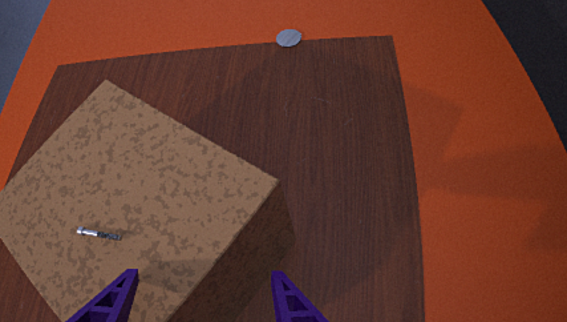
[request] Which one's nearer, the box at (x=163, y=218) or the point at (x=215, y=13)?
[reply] The box at (x=163, y=218), it seems.
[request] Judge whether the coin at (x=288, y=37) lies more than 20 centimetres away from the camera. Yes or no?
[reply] Yes
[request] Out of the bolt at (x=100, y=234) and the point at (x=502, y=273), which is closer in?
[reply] The bolt at (x=100, y=234) is in front.
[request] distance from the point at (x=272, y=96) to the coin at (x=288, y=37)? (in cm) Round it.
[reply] It's about 7 centimetres.
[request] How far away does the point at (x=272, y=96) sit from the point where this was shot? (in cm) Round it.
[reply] Close to 33 centimetres.
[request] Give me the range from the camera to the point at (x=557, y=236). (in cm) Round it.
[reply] Roughly 24 centimetres from the viewpoint.
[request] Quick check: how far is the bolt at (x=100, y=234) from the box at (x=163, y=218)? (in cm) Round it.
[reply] roughly 3 centimetres
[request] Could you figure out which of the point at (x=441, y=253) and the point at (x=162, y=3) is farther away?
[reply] The point at (x=162, y=3) is deeper.
